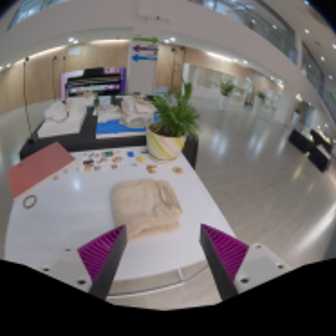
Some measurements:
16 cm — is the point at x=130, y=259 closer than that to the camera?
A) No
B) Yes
A
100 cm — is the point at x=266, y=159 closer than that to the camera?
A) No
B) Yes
A
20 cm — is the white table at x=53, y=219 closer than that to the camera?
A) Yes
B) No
B
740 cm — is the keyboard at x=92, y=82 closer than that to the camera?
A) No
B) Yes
B
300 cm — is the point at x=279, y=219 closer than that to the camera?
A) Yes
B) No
A
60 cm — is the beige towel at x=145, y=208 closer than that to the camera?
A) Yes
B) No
A
